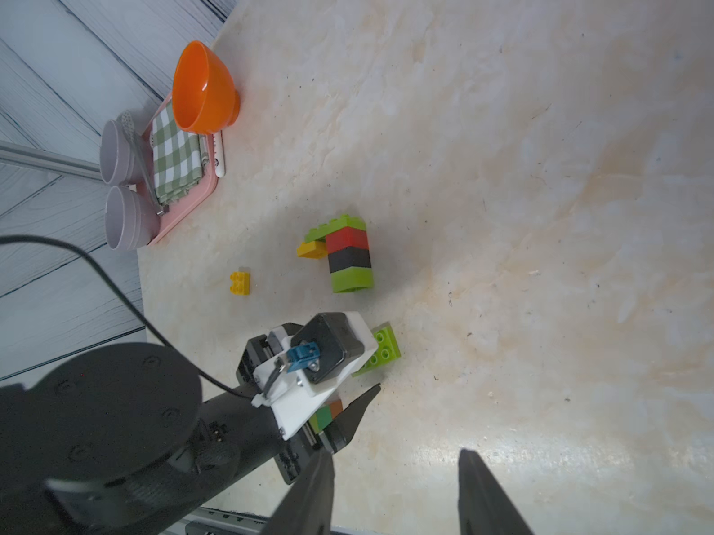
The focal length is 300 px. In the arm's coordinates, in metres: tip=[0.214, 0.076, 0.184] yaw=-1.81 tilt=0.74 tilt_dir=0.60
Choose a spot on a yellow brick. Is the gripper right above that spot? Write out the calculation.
Yellow brick: at (311, 249)
Going straight down, the gripper lands at: (522, 355)
Error right in the picture ≈ -0.212 m
Error up in the picture ≈ 0.086 m
Picture right, in the arm's axes = (cos(yaw), sin(yaw)) = (cos(-1.81), sin(-1.81)) = (-0.237, -0.972)
Picture up, in the arm's axes = (-sin(yaw), cos(yaw)) = (0.972, -0.237)
Move = error right · picture right + error up · picture up = -0.212 · (-0.237, -0.972) + 0.086 · (0.972, -0.237) = (0.134, 0.186) m
New position = tip + move = (0.214, 0.076) + (0.134, 0.186) = (0.348, 0.262) m
Length of the move = √(0.134² + 0.186²) = 0.229 m
Lined up (within 0.02 m)? 0.229 ≥ 0.02, so no
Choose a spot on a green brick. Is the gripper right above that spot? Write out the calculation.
Green brick: at (350, 279)
Going straight down, the gripper lands at: (522, 355)
Error right in the picture ≈ -0.155 m
Error up in the picture ≈ 0.056 m
Picture right, in the arm's axes = (cos(yaw), sin(yaw)) = (cos(-1.81), sin(-1.81)) = (-0.237, -0.972)
Picture up, in the arm's axes = (-sin(yaw), cos(yaw)) = (0.972, -0.237)
Move = error right · picture right + error up · picture up = -0.155 · (-0.237, -0.972) + 0.056 · (0.972, -0.237) = (0.091, 0.137) m
New position = tip + move = (0.214, 0.076) + (0.091, 0.137) = (0.305, 0.213) m
Length of the move = √(0.091² + 0.137²) = 0.164 m
Lined up (within 0.02 m)? 0.164 ≥ 0.02, so no
